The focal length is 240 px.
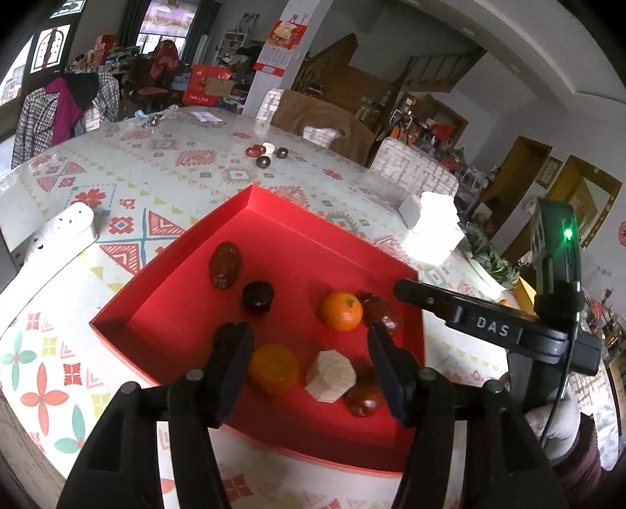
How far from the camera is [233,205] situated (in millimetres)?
247

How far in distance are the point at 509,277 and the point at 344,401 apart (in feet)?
1.76

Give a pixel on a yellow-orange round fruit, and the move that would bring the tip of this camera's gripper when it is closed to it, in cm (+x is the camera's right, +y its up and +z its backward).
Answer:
[273, 368], offset (-2.3, -2.9, -0.6)

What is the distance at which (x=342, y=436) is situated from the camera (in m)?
0.14

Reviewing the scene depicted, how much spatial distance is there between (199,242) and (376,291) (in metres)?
0.20

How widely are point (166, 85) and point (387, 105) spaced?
3077 millimetres

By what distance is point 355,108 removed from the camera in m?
3.09

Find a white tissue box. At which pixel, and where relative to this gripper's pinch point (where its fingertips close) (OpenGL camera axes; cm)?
(430, 219), offset (23.9, 12.3, -30.4)

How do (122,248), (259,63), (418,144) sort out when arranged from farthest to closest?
(418,144) > (259,63) > (122,248)

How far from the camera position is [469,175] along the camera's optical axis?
310.7cm

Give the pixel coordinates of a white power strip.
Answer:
(51, 243)

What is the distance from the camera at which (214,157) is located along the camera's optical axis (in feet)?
1.23

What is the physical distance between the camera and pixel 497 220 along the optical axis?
2.68 metres

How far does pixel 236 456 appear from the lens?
0.356ft

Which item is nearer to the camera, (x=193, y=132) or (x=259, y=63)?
(x=193, y=132)

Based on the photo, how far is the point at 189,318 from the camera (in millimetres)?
161

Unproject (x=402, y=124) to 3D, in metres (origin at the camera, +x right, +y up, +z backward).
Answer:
(1.034, 1.577, -2.258)

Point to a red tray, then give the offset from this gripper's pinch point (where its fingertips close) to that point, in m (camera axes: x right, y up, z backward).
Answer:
(297, 231), offset (-0.016, 0.074, -0.158)

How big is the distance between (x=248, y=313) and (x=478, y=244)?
57.6 centimetres

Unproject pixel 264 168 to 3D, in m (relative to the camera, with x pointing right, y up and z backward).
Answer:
(-0.085, 0.171, -0.405)

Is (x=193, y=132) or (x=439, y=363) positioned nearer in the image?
(x=439, y=363)
